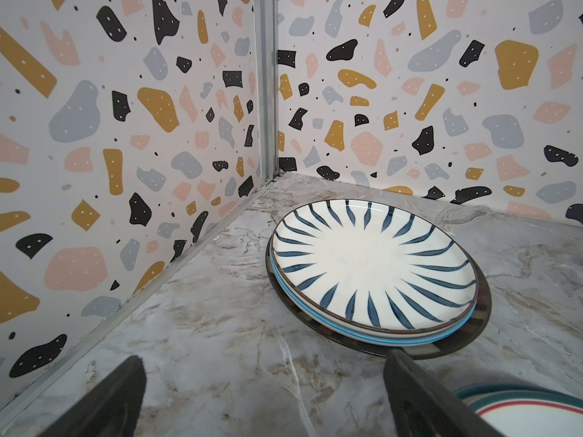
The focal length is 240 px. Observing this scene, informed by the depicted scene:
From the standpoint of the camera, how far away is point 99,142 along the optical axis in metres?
0.247

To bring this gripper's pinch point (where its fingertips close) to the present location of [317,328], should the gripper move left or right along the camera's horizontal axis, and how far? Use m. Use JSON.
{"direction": "right", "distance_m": 0.033}

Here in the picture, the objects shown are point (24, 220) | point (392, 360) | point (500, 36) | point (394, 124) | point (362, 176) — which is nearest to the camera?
point (392, 360)

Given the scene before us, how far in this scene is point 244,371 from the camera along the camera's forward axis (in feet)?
0.657

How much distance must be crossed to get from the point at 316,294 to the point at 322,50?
0.408 m

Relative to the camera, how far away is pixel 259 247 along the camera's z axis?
33.2 centimetres

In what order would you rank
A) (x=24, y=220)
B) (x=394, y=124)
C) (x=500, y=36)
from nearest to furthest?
(x=24, y=220) → (x=500, y=36) → (x=394, y=124)

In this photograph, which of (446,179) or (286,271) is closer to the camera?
(286,271)

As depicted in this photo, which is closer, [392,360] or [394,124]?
[392,360]

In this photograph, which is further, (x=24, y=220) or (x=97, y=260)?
(x=97, y=260)

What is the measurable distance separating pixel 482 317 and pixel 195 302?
0.270m

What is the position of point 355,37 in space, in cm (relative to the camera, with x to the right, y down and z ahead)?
(10.0, -27.4, 42.7)

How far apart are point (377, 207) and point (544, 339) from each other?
0.637 feet

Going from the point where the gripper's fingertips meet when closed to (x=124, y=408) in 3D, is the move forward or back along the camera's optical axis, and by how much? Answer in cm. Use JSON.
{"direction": "back", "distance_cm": 2.0}

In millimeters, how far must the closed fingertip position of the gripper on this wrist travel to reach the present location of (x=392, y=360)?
48

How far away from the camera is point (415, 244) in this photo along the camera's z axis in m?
0.302

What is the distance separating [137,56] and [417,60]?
39.8 centimetres

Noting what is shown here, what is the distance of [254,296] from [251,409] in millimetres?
102

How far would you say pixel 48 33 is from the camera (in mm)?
198

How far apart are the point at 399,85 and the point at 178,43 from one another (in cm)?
34.4

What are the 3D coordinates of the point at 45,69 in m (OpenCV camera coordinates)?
(-0.218, -0.124, 0.199)

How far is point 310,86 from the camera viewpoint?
0.485 m

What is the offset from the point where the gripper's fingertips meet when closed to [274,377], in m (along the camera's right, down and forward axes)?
(-0.003, 0.069, 0.107)

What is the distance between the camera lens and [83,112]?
23.0 centimetres

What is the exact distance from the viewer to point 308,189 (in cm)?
47.6

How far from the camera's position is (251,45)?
1.477 feet

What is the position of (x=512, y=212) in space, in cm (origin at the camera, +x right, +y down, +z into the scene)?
(36.6, -0.8, 45.7)
